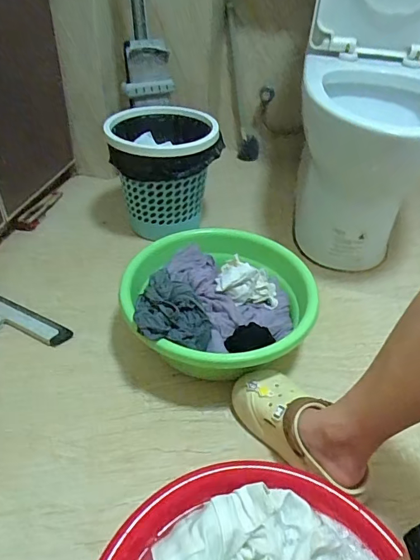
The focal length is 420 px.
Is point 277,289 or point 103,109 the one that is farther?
point 103,109

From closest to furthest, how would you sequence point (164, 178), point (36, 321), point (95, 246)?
point (36, 321) → point (164, 178) → point (95, 246)

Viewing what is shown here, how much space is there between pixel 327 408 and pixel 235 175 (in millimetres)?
889

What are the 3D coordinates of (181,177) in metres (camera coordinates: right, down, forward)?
(-0.064, -0.231, 0.939)

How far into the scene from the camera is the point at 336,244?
99.0 centimetres

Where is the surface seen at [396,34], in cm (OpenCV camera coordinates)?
(43.6, -57.4, 97.5)

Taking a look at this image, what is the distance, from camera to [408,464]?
2.202 ft

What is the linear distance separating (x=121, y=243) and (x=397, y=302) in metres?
0.686

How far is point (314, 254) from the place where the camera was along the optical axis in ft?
3.318

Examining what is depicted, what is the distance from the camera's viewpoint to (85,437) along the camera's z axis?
67.5 centimetres

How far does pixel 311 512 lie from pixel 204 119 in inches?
35.26

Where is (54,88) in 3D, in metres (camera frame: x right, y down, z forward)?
(-0.383, -0.473, 1.027)

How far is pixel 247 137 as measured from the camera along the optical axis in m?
1.389

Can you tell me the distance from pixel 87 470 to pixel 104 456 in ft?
0.101

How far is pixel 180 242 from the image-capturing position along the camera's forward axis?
34.44 inches

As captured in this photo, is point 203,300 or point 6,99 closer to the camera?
point 203,300

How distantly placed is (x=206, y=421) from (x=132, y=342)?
211 mm

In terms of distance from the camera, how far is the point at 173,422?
2.315ft

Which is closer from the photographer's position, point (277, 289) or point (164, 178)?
point (277, 289)

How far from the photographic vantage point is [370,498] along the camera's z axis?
0.626m

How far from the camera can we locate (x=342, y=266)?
3.353ft

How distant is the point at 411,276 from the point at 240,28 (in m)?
0.834

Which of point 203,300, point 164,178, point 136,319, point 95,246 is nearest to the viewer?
point 136,319
